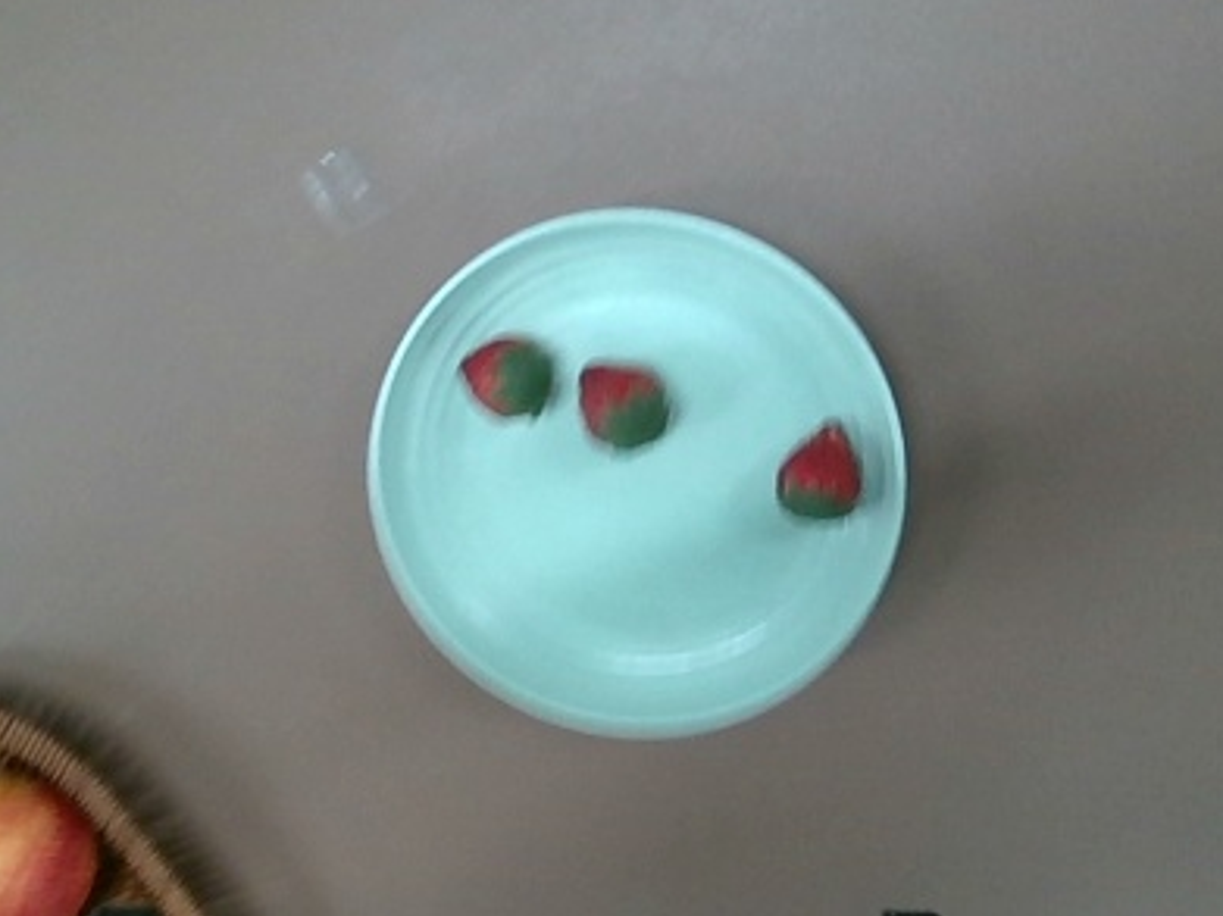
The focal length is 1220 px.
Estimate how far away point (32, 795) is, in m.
0.50
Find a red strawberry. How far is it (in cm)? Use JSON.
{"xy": [824, 473], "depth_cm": 43.1}
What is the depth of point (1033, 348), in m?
0.44
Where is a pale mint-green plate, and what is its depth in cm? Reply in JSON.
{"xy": [636, 592], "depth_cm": 47.7}
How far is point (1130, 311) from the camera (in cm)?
42.9
